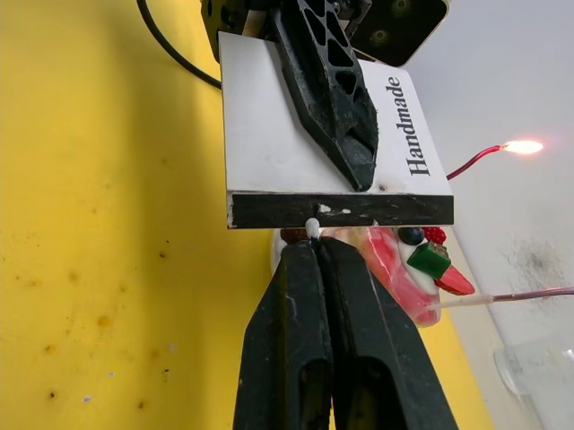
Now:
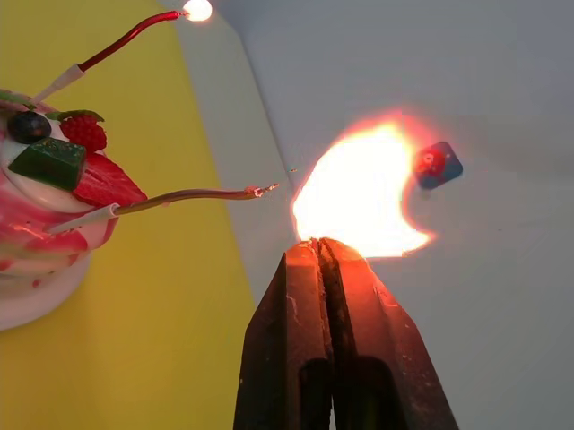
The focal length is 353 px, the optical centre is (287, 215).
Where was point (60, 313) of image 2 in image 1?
hidden
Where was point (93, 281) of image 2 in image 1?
hidden
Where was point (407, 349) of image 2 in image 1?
on the gripper
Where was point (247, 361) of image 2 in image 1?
on the gripper
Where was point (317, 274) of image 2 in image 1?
on the gripper
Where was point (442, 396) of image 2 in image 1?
on the gripper
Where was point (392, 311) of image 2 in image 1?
on the gripper
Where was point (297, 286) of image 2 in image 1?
on the gripper
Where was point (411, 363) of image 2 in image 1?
on the gripper
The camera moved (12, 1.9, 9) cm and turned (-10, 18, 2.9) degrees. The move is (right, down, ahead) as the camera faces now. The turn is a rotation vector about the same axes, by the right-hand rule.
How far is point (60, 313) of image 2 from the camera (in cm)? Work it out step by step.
In image 1: hidden, so can't triangulate
Depth by eye ≈ 20.9 cm
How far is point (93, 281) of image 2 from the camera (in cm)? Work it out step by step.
In image 1: hidden, so can't triangulate
Depth by eye ≈ 23.6 cm
